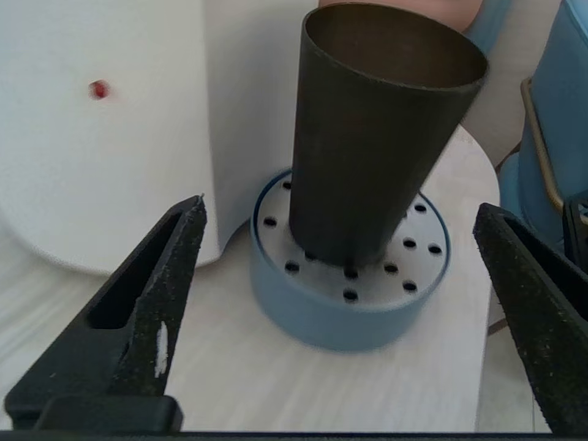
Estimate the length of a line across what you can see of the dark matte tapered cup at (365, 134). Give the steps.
True size ≈ 7.1 cm
Opposite edges: (295, 130), (448, 140)
Apparent size = √((448 - 295)² + (140 - 130)²) = 153 px
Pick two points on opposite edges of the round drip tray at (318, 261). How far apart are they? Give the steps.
True size ≈ 11.4 cm
Opposite edges: (253, 250), (438, 282)
Apparent size = √((438 - 253)² + (282 - 250)²) = 188 px
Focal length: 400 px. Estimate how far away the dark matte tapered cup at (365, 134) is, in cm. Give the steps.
Depth = focal length × true size / apparent size = 400 × 7.1 / 153 = 18.6 cm
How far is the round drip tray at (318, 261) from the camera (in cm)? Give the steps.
Depth = focal length × true size / apparent size = 400 × 11.4 / 188 = 24.3 cm
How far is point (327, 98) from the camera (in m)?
0.16
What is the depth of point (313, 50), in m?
0.16
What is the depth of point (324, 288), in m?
0.23
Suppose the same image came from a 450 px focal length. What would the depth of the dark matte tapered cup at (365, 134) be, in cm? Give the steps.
Depth = focal length × true size / apparent size = 450 × 7.1 / 153 = 20.9 cm
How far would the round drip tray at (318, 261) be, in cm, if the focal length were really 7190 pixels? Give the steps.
Depth = focal length × true size / apparent size = 7190 × 11.4 / 188 = 436.0 cm
